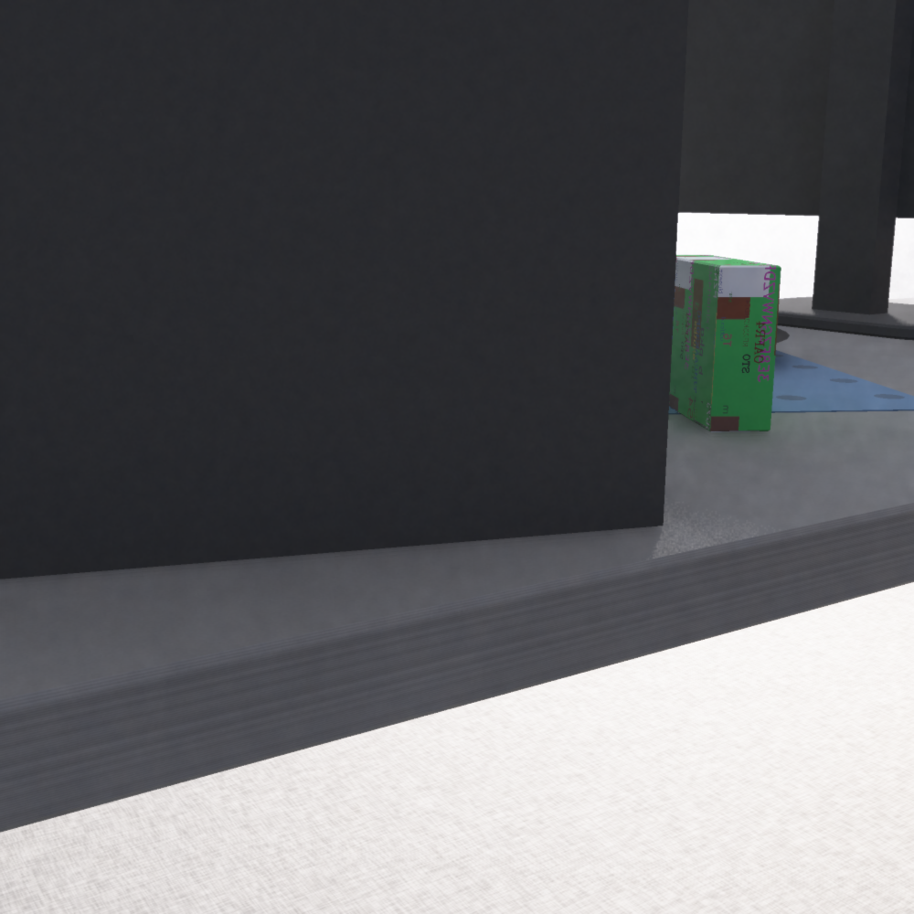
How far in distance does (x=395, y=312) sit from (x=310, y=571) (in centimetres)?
7.6

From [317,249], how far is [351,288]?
1.4cm

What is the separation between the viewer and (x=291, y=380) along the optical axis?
1.061 feet

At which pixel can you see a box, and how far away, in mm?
(724, 342), 504 mm

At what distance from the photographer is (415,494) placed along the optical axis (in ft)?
1.119

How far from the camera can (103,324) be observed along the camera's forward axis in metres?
0.306

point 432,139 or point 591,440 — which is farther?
point 591,440

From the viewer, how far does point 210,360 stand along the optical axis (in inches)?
12.43

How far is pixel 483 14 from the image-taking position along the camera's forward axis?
31.8 cm

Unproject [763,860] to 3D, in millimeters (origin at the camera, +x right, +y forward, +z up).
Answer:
(376, 1445, -495)

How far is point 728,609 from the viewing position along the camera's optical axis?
35.6 centimetres

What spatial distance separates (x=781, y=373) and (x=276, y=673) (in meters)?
0.484

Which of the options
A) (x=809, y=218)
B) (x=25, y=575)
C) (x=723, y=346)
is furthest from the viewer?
(x=809, y=218)

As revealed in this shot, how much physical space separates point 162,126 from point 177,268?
0.036 metres

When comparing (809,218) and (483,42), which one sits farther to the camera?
(809,218)

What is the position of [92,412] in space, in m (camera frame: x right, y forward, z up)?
(-0.096, 0.310, 0.012)

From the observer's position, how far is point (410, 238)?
0.325 m

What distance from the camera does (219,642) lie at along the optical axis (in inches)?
10.67
